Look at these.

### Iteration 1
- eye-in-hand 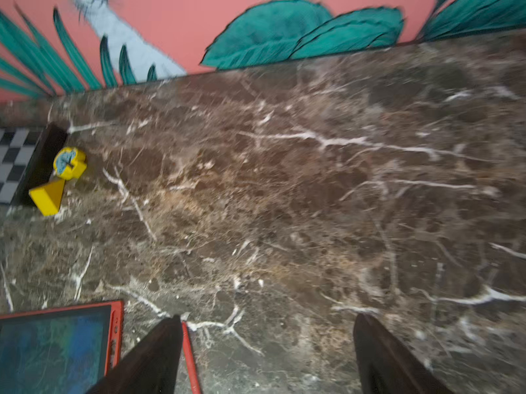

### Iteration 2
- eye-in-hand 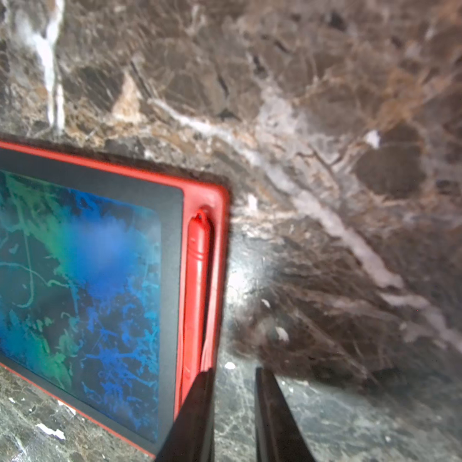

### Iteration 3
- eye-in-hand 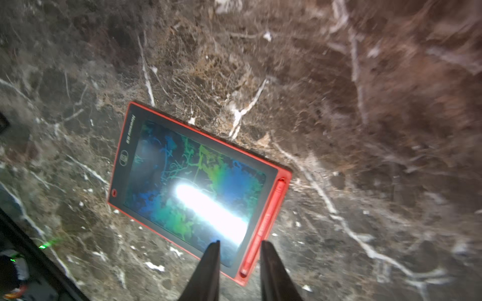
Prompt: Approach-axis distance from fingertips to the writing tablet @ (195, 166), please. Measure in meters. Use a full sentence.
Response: The along-axis distance from the fingertips to the writing tablet @ (195, 166) works out to 0.116 m.

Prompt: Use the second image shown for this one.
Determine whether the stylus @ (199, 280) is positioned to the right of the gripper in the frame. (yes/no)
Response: No.

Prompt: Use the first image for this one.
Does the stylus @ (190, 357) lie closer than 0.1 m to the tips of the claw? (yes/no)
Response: No.

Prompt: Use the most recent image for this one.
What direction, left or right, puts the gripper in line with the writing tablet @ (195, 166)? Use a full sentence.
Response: The writing tablet @ (195, 166) lies to the gripper's left.

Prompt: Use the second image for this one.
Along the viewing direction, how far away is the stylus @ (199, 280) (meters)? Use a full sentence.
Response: The estimated depth of the stylus @ (199, 280) from the camera is 0.092 m.

